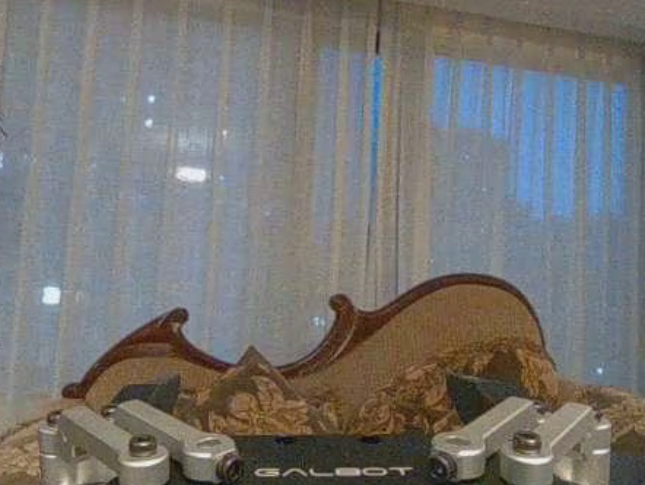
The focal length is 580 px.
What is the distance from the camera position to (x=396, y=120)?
2.853m

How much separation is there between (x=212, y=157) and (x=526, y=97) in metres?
1.668

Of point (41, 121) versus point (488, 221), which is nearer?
point (41, 121)

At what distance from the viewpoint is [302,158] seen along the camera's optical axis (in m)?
2.695

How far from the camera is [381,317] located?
2.106m

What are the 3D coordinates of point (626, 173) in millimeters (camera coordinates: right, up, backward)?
(1620, 370, -3169)

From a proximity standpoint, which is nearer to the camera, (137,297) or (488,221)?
(137,297)

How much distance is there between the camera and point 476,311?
2.129m

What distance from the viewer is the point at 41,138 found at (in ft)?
7.874

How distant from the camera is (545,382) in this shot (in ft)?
6.242

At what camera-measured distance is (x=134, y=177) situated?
250.3 centimetres

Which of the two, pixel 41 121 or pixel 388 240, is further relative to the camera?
pixel 388 240

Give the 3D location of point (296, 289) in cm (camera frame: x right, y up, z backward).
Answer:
(-12.1, -22.0, -267.0)

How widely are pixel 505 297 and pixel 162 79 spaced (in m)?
1.720

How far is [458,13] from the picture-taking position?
9.829 feet

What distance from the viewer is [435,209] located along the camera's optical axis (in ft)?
9.439

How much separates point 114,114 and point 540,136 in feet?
6.980

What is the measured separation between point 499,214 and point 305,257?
1035 millimetres

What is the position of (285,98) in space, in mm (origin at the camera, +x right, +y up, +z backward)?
(-176, 669, -2685)

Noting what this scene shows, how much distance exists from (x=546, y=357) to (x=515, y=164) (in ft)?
4.388

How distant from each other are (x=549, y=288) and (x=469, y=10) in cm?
141.1
